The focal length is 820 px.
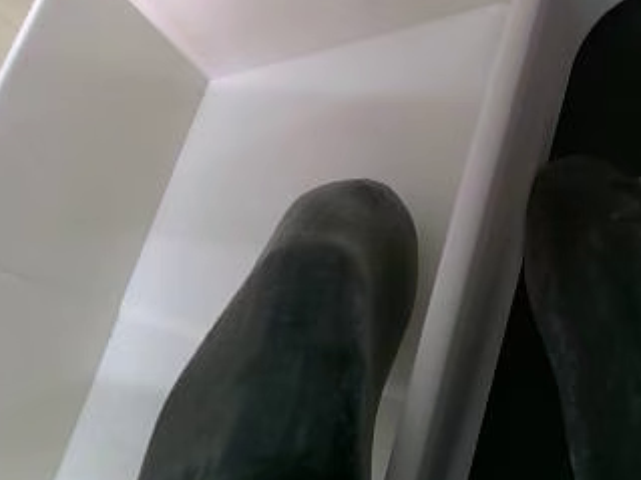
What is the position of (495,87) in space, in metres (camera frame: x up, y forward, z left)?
(0.016, 0.083, -0.018)

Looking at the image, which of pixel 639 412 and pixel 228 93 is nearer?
pixel 639 412

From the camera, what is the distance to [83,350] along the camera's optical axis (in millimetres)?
136

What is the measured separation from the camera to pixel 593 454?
68 millimetres

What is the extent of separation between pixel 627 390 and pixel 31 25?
0.094m

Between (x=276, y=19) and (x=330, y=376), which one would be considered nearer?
(x=330, y=376)

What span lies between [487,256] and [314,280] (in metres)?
0.021

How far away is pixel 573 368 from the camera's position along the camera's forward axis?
72mm

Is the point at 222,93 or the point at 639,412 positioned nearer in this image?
the point at 639,412

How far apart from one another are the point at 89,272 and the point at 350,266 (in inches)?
2.66

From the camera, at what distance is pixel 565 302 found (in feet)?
0.245

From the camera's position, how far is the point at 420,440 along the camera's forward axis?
0.073 meters

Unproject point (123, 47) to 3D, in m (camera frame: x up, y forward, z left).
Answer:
(0.030, 0.130, 0.031)

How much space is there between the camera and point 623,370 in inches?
2.50

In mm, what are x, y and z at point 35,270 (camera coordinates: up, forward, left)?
(-4, 123, 40)

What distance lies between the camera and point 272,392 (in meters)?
0.064

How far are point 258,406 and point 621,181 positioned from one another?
1.73 inches

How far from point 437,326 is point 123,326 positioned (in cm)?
7.9

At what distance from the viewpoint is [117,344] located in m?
0.141

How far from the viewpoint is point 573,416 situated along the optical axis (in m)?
0.072
